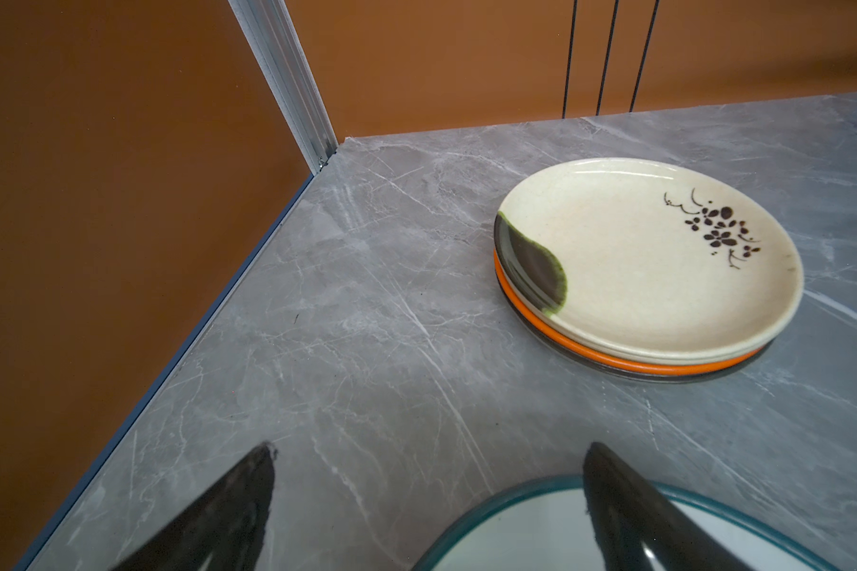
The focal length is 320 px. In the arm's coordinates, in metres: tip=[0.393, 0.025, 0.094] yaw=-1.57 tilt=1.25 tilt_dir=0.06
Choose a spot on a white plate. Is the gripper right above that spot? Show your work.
White plate: at (528, 530)
Where the gripper would land: (455, 521)
Gap right in the image ≈ 0.030 m
Gap up in the image ≈ -0.010 m
Image right, in the arm's axes = (cos(yaw), sin(yaw)) = (cos(-1.57), sin(-1.57)) = (0.001, -1.000)
Image up, in the arm's axes = (-sin(yaw), cos(yaw)) = (1.000, 0.001)
Move = gap right × image right + gap up × image up = 0.030 × (0.001, -1.000) + (-0.010) × (1.000, 0.001) = (-0.010, -0.030) m
Target = tip + move = (0.393, 0.025) + (-0.010, -0.030) = (0.383, -0.005) m
Length of the move = √((-0.010)² + (-0.030)²) = 0.032 m
Lined up (within 0.02 m)? 0.032 ≥ 0.02, so no
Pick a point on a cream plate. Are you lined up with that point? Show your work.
Cream plate: at (645, 258)
Where the gripper would land: (455, 521)
Gap right in the image ≈ 0.133 m
Gap up in the image ≈ 0.120 m
Image right, in the arm's axes = (cos(yaw), sin(yaw)) = (cos(-1.57), sin(-1.57)) = (0.001, -1.000)
Image up, in the arm's axes = (-sin(yaw), cos(yaw)) = (1.000, 0.001)
Move = gap right × image right + gap up × image up = 0.133 × (0.001, -1.000) + 0.120 × (1.000, 0.001) = (0.120, -0.133) m
Target = tip + move = (0.393, 0.025) + (0.120, -0.133) = (0.513, -0.108) m
Length of the move = √(0.120² + (-0.133)²) = 0.179 m
Lined up (within 0.02 m)? 0.179 ≥ 0.02, so no
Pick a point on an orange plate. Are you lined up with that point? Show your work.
Orange plate: at (629, 365)
Where the gripper would land: (455, 521)
Gap right in the image ≈ 0.089 m
Gap up in the image ≈ 0.047 m
Image right, in the arm's axes = (cos(yaw), sin(yaw)) = (cos(-1.57), sin(-1.57)) = (0.001, -1.000)
Image up, in the arm's axes = (-sin(yaw), cos(yaw)) = (1.000, 0.001)
Move = gap right × image right + gap up × image up = 0.089 × (0.001, -1.000) + 0.047 × (1.000, 0.001) = (0.047, -0.089) m
Target = tip + move = (0.393, 0.025) + (0.047, -0.089) = (0.440, -0.064) m
Length of the move = √(0.047² + (-0.089)²) = 0.101 m
Lined up (within 0.02 m)? 0.101 ≥ 0.02, so no
